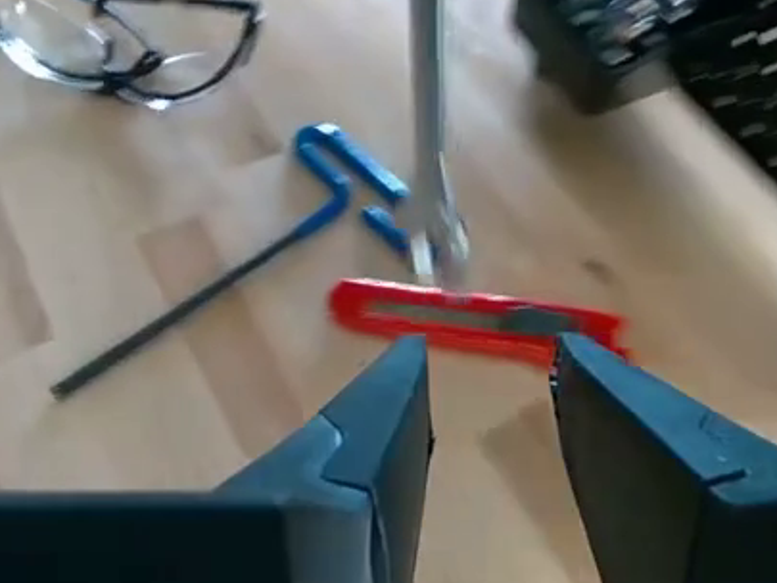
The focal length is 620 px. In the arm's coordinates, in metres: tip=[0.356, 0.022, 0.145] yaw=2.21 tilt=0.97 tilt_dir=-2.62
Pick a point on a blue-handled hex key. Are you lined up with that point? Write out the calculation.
Blue-handled hex key: at (329, 211)
Going straight down, the gripper lands at: (390, 531)
Gap right in the picture ≈ -0.040 m
Gap up in the picture ≈ 0.148 m
Picture right, in the arm's axes = (cos(yaw), sin(yaw)) = (cos(2.21), sin(2.21)) = (-0.597, 0.803)
Picture up, in the arm's axes = (-sin(yaw), cos(yaw)) = (-0.803, -0.597)
Move = gap right × picture right + gap up × picture up = -0.040 × (-0.597, 0.803) + 0.148 × (-0.803, -0.597) = (-0.095, -0.120) m
Target = tip + move = (0.356, 0.022) + (-0.095, -0.120) = (0.261, -0.098) m
Length of the move = √((-0.095)² + (-0.120)²) = 0.153 m
Lined up (within 0.02 m)? 0.153 ≥ 0.02, so no
